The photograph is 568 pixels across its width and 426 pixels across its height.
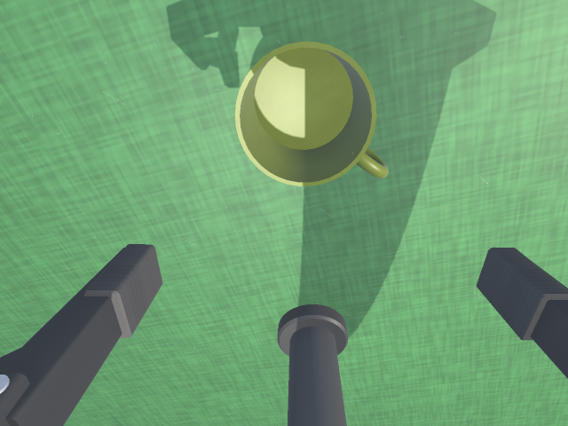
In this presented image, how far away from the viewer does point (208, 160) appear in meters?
0.29

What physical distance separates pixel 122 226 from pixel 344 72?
271 millimetres

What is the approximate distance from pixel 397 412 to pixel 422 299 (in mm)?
252

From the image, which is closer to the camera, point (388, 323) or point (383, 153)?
point (383, 153)

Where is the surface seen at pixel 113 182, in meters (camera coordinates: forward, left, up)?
(0.306, 0.168, 0.031)

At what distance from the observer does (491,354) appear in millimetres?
413

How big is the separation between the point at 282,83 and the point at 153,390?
1.607 feet

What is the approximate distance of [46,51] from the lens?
0.25m

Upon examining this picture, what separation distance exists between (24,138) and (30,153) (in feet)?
0.05

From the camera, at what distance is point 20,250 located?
1.159 ft

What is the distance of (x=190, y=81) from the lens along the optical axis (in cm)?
25.6

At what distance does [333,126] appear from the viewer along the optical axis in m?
0.27

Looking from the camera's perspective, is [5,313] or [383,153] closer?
[383,153]

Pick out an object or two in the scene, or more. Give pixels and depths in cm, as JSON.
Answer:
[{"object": "mug", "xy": [308, 115], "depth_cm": 26.2}]

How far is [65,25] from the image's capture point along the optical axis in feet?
0.79

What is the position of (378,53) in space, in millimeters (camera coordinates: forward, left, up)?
(240, -76, 127)

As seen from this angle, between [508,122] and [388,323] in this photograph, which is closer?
[508,122]

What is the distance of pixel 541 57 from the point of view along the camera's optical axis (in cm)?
23.6
